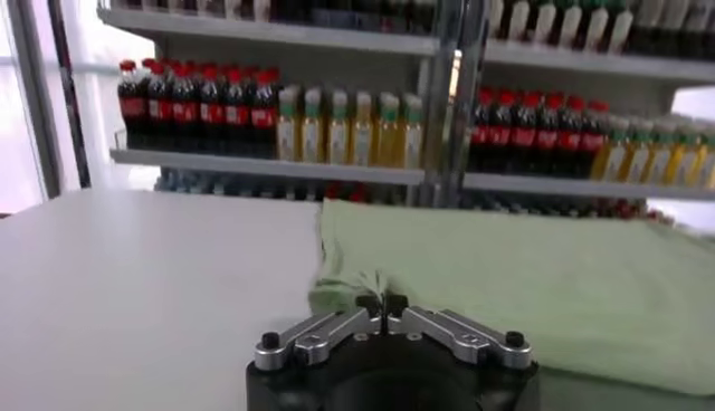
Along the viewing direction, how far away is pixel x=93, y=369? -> Somewhere near 232 millimetres.
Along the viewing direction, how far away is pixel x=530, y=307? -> Somewhere near 330 millimetres.
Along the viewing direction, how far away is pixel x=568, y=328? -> Somewhere near 303 millimetres.
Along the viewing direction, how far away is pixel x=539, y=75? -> Somewhere near 1305 millimetres.
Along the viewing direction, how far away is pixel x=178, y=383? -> Somewhere near 228 millimetres.
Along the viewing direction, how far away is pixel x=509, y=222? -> Somewhere near 524 millimetres.
